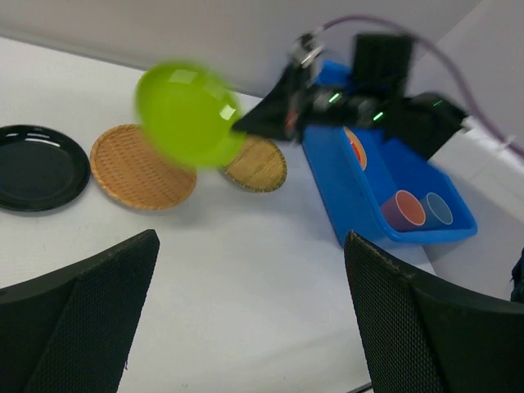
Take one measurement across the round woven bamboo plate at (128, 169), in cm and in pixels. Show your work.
Actual size ~ 16.7 cm
Edges: (97, 140), (177, 204)
Size in the image = sqrt((177 - 97)**2 + (204 - 140)**2) = 102 px
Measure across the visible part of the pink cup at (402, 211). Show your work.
Actual size ~ 8.3 cm
Edges: (390, 197), (418, 228)
Size in the image = sqrt((418 - 390)**2 + (228 - 197)**2) = 42 px
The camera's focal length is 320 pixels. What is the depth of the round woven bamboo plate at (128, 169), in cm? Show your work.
Depth = focal length * actual size / size in the image = 320 * 16.7 / 102 = 52.4 cm
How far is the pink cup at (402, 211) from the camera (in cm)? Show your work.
Depth = focal length * actual size / size in the image = 320 * 8.3 / 42 = 63.2 cm
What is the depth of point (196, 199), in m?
0.591
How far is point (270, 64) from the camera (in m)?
0.795
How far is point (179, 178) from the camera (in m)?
0.577
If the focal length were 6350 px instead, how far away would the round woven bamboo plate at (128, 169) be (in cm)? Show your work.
Depth = focal length * actual size / size in the image = 6350 * 16.7 / 102 = 1039.7 cm
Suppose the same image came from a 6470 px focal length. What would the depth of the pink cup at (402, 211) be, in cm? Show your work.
Depth = focal length * actual size / size in the image = 6470 * 8.3 / 42 = 1278.6 cm
